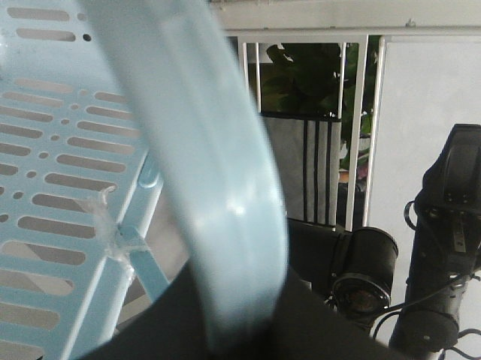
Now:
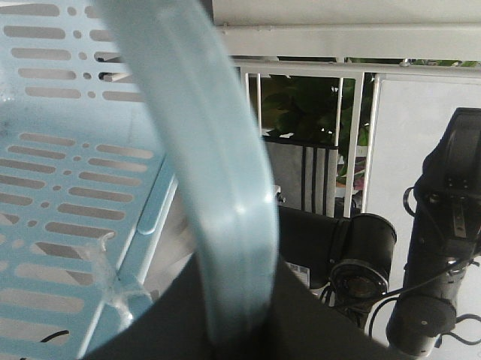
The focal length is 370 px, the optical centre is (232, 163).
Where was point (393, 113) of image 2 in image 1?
[399, 83]
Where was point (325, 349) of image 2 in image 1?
on the gripper
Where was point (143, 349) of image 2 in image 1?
on the gripper
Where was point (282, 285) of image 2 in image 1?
on the gripper
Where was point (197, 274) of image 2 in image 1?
on the gripper
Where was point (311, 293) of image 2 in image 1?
on the gripper
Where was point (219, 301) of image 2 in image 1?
on the gripper
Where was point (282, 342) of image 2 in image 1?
on the gripper
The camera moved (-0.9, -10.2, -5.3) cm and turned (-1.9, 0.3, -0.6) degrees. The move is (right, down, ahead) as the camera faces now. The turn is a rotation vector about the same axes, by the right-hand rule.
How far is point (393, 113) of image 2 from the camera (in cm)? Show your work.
Same point in image 1: (399, 83)
Lens distortion: small
With the camera's turn undone = (399, 83) rotated by (1.9, -0.3, 0.6) degrees = (399, 72)
Shift in y = 72 - 113 = -41 px
Pixels from centre = 72 - 163 = -91 px
Depth = (focal length * move down - pixels from centre * move ahead) / shift = (370 * (-10.2) - (-91) * (-5.3)) / (-41) = (-3774 - 482.3) / (-41) = -4256.3 / (-41) = 103.8 cm
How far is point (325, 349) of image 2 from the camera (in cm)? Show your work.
Same point in image 1: it moves with the camera, so can't triangulate
Estimated depth ~ 5.6 cm
